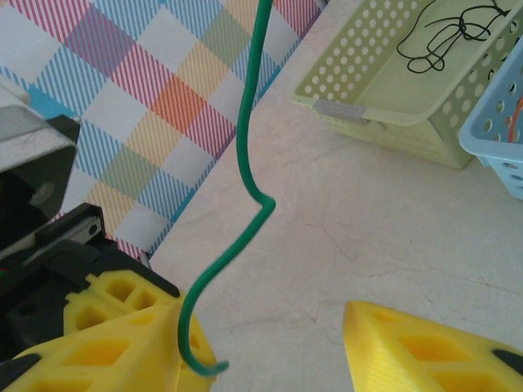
Is the green basket near (360, 86) inside 900 mm of the manipulator's finger tips? Answer yes or no.
Yes
Is the blue basket near (484, 135) inside 450 mm of the manipulator's finger tips? Answer yes or no.
Yes
